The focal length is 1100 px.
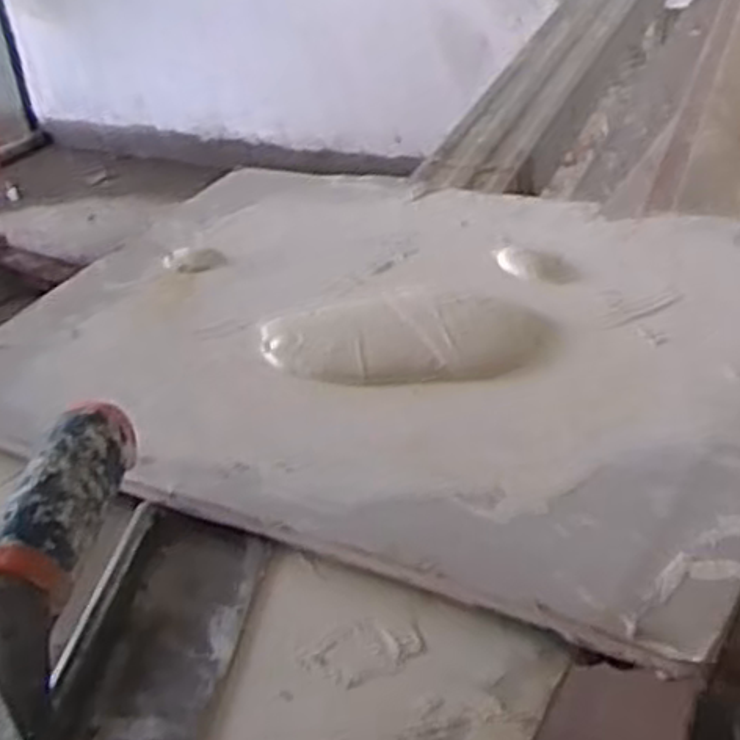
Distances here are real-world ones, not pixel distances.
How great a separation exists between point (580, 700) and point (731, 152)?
0.423m

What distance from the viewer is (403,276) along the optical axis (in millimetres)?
665

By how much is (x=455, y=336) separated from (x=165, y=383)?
0.521ft

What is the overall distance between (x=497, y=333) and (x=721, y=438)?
0.133 m

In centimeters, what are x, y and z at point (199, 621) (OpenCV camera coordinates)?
(-7.2, 10.6, 45.7)

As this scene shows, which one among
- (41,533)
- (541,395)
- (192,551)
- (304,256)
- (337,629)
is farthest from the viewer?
(304,256)

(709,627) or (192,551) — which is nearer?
(709,627)

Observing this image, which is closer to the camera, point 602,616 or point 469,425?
point 602,616

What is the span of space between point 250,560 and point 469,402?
137 millimetres

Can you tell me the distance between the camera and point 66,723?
413mm

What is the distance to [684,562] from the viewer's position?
1.459ft

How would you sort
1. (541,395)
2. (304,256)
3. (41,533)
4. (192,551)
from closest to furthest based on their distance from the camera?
(41,533)
(192,551)
(541,395)
(304,256)

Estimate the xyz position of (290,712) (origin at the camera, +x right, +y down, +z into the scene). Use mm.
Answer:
(-30, 132, 416)

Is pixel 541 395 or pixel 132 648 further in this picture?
pixel 541 395

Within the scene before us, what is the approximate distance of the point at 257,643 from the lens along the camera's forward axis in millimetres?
447

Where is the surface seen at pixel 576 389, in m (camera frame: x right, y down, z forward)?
(0.102, 0.010, 0.553)

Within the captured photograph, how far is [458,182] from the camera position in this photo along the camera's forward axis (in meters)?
0.813

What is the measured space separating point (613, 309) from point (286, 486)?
8.72 inches

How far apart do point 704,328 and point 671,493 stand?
140 millimetres

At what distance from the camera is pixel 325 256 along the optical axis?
709 millimetres

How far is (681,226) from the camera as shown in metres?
0.706

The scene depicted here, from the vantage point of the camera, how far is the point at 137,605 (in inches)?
18.52

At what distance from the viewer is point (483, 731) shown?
40.0cm
